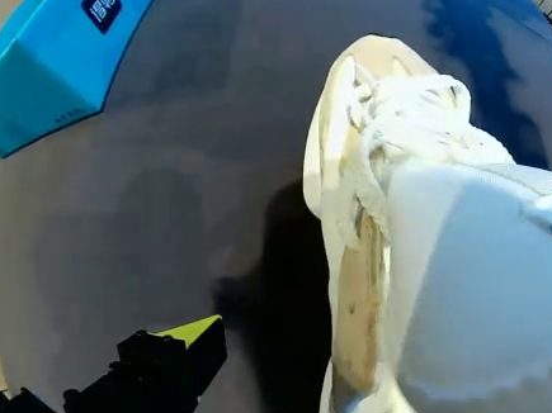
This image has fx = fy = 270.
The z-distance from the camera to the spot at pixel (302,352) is 6.3 in.
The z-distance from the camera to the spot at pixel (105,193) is 8.1 in.
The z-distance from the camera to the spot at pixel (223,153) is 7.7 in.
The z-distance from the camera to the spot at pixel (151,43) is 9.4 in.
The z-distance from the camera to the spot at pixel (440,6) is 8.1 in.
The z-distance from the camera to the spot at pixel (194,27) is 9.2 in.
